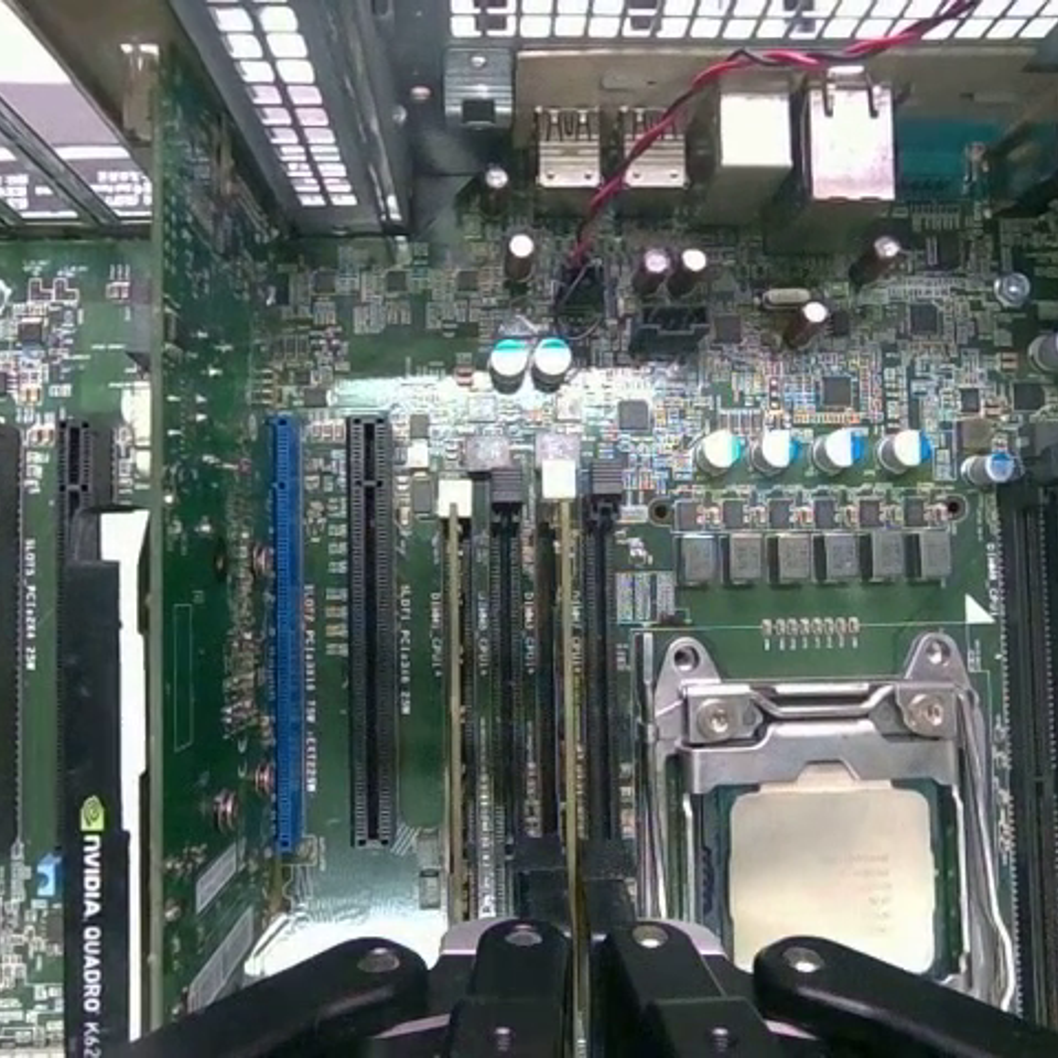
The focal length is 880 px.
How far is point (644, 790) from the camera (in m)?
0.19
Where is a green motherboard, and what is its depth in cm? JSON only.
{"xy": [847, 474], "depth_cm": 19.3}
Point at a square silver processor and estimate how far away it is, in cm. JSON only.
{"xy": [834, 849], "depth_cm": 18.2}
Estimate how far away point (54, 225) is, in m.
0.19
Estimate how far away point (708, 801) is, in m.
0.18
